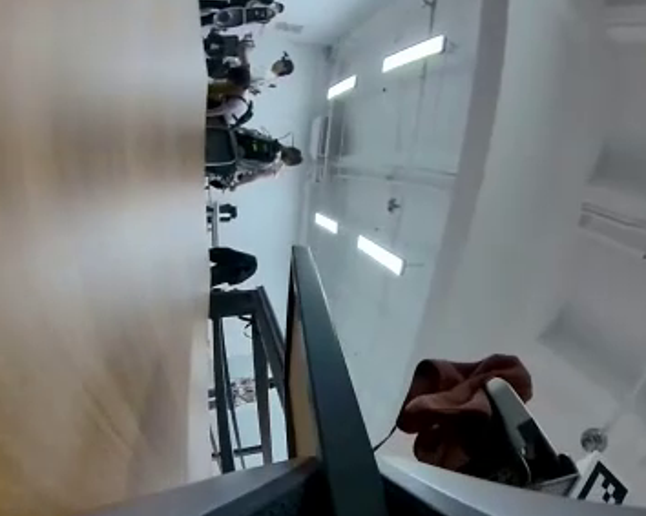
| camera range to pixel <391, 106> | 482cm |
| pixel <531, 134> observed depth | 153cm |
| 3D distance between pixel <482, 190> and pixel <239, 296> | 148cm |
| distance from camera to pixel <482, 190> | 154cm |
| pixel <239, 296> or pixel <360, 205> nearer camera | pixel <239, 296> |
